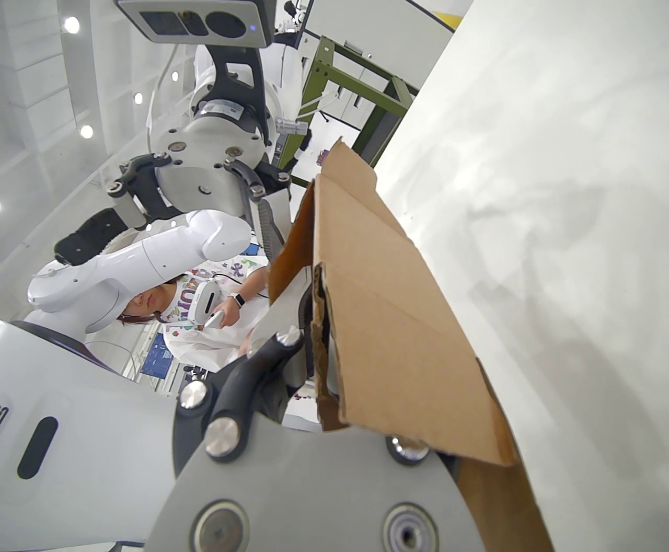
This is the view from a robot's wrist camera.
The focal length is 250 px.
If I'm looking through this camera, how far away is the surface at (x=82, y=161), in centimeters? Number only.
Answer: 394.4
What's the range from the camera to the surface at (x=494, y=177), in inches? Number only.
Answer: 9.3
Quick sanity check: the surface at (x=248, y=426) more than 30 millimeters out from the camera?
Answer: Yes
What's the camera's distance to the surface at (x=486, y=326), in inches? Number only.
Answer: 8.3
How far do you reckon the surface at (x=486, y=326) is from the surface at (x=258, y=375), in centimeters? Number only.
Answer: 21.3
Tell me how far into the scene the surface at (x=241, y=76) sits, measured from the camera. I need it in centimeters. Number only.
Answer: 18.0
